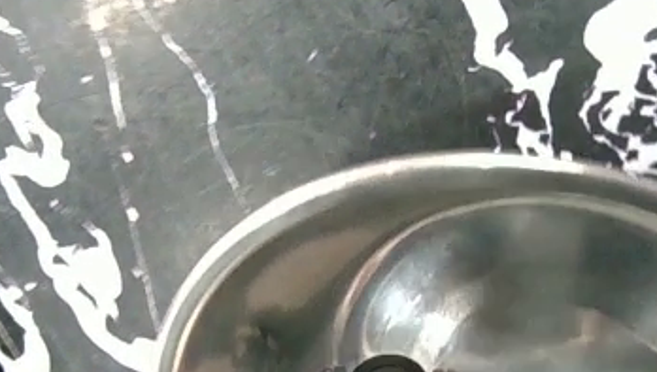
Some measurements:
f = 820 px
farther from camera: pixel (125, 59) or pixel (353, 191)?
Pixel (125, 59), by depth.

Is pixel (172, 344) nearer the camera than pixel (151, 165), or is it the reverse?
Pixel (172, 344) is nearer.

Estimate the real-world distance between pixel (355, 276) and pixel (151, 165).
Around 5.1 cm.

